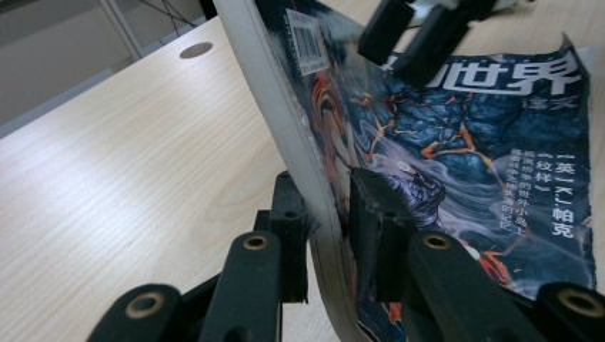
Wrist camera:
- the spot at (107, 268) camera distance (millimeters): 197
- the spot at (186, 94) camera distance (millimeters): 349
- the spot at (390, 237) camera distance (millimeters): 72
